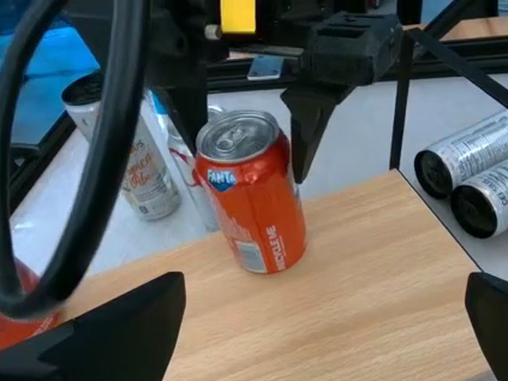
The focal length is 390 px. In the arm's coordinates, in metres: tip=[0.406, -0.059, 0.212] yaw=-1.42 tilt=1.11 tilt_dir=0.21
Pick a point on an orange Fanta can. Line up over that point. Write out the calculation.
Orange Fanta can: at (255, 190)
Spot straight below the gripper: below the image
Error right in the image: about -0.039 m
Error up in the image: about 0.120 m
Image right, in the arm's axes = (cos(yaw), sin(yaw)) = (cos(-1.42), sin(-1.42)) = (0.150, -0.989)
Image up, in the arm's axes = (-sin(yaw), cos(yaw)) = (0.989, 0.150)
Move = error right * image right + error up * image up = -0.039 * (0.150, -0.989) + 0.120 * (0.989, 0.150) = (0.113, 0.057) m
Goal = tip + move = (0.406, -0.059) + (0.113, 0.057) = (0.519, -0.002) m
Length of the move = sqrt(0.113^2 + 0.057^2) = 0.127 m
Lined up already (within 0.02 m)? 0.127 >= 0.02, so no
